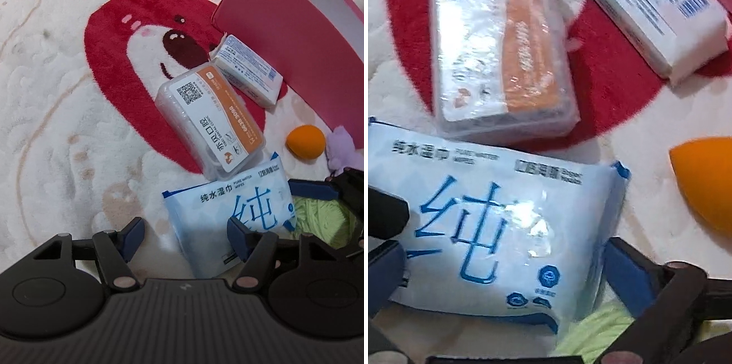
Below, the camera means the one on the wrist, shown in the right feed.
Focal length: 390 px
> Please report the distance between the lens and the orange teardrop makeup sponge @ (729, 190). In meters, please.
0.150 meters
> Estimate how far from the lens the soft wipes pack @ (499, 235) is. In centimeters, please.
14.4 centimeters
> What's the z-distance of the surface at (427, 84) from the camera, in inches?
7.1 inches
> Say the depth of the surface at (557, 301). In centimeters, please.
13.8 centimeters
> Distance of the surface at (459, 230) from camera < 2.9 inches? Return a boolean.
False
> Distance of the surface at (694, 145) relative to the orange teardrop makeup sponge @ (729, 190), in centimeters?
2.5 centimeters
